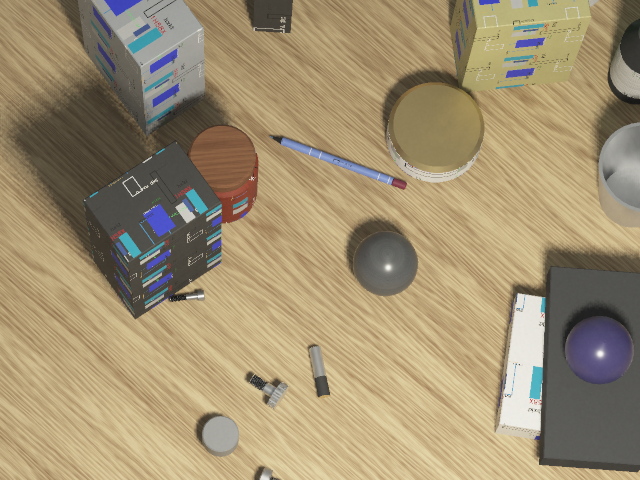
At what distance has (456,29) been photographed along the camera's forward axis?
2.082 m

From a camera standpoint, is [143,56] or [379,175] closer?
[143,56]

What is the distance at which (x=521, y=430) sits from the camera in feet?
6.522

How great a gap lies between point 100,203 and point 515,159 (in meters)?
0.409

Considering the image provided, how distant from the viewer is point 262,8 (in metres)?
2.065

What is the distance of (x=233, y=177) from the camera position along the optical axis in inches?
77.57

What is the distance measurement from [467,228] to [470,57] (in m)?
0.154

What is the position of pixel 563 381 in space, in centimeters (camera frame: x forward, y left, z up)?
(196.0, -20.4, -11.9)

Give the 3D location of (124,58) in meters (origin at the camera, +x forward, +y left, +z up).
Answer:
(1.961, 0.164, 0.152)

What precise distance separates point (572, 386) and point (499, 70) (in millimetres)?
296

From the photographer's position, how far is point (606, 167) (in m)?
2.052

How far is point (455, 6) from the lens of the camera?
207.3 centimetres

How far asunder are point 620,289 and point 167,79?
1.391 ft

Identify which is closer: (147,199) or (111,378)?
(147,199)

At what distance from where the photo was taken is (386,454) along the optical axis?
2.002 metres

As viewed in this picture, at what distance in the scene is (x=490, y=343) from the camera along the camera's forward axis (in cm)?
203.6
